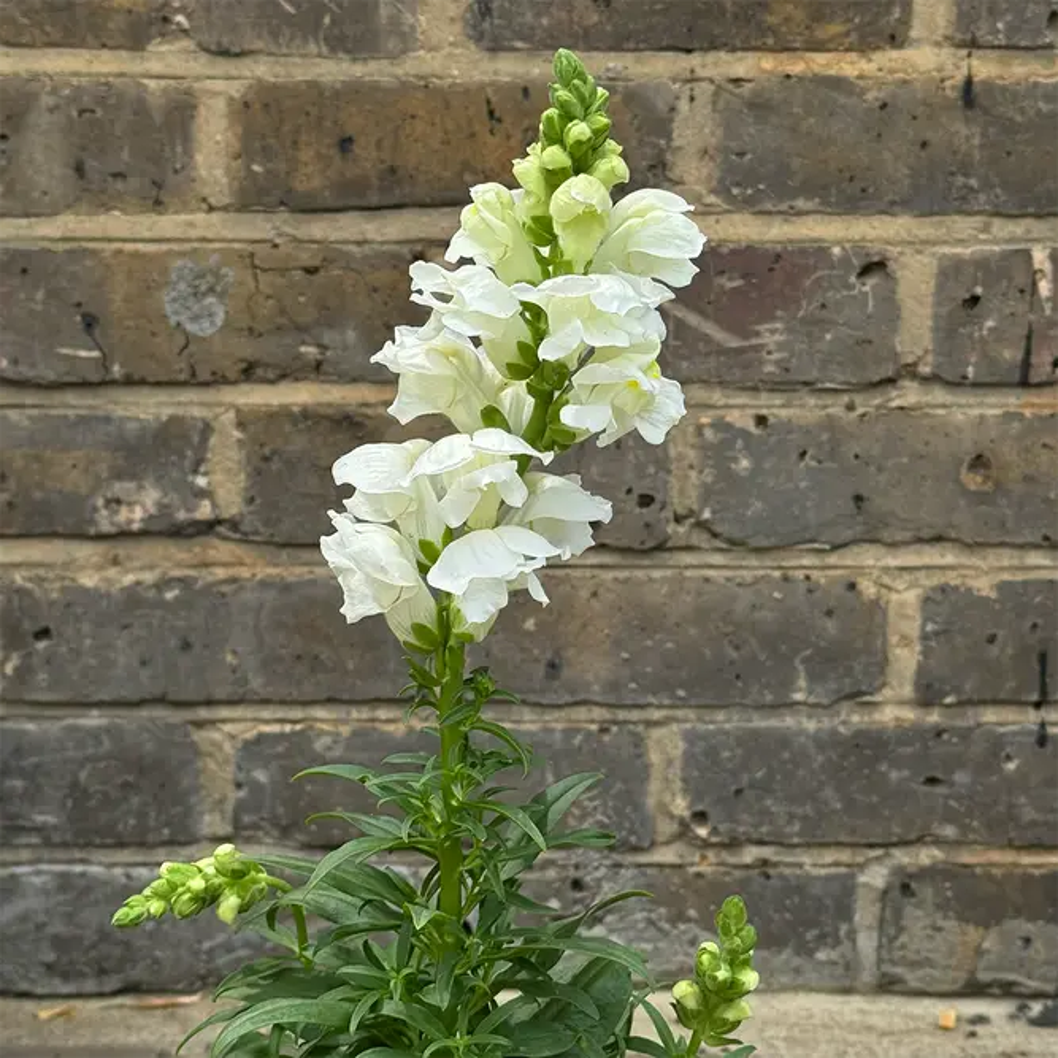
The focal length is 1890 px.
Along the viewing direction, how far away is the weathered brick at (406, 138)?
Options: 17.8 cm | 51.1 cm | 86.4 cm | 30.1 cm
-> 86.4 cm
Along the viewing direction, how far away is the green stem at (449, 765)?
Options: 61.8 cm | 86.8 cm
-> 61.8 cm
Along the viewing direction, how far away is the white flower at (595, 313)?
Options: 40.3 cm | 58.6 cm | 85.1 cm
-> 58.6 cm
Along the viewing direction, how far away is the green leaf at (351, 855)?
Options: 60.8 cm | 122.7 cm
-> 60.8 cm
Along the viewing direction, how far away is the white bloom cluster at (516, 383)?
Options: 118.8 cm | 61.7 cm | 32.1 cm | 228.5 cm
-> 61.7 cm
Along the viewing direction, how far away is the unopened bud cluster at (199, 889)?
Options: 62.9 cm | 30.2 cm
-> 62.9 cm
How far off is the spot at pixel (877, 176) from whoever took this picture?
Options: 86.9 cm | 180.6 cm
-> 86.9 cm
